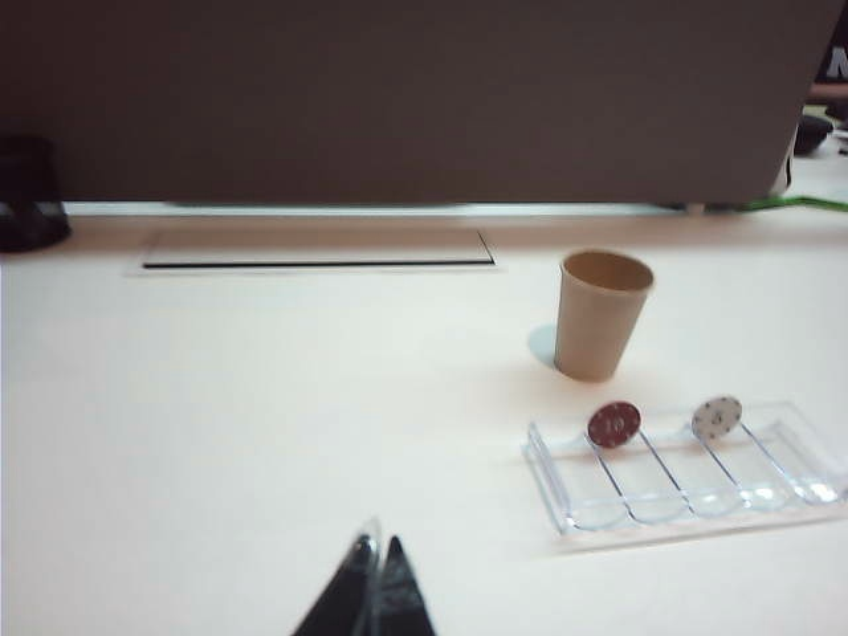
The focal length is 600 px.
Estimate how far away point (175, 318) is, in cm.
53.9
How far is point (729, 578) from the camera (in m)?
0.346
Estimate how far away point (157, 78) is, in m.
0.627
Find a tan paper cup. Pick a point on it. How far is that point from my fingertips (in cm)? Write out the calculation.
Where the fingertips would meet: at (376, 560), depth ~ 9.5 cm
Tan paper cup: at (587, 330), depth ~ 46.8 cm
Forward = object depth - fingertip depth = 46.8 - 9.5 = 37.3 cm
Right of the fingertips ~ 12.8 cm
Down from the fingertips ~ -2.9 cm
Straight-line distance = sqrt(forward**2 + right**2 + down**2) = sqrt(37.3**2 + 12.8**2 + (-2.9)**2) = 39.5 cm
